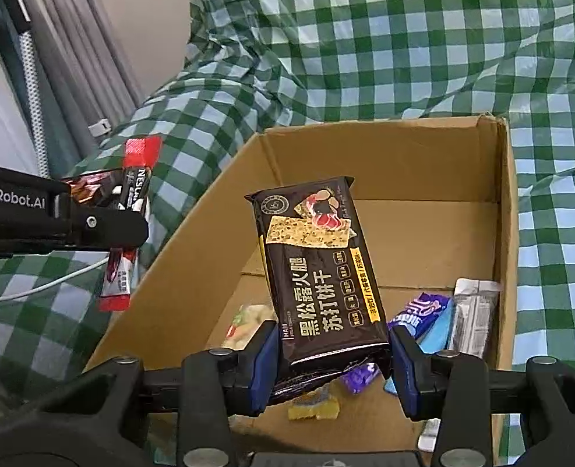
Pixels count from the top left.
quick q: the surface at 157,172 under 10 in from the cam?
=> no
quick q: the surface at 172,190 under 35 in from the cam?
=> yes
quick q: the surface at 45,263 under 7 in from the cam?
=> no
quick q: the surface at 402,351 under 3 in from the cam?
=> no
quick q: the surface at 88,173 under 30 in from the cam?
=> yes
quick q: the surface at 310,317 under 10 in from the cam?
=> yes
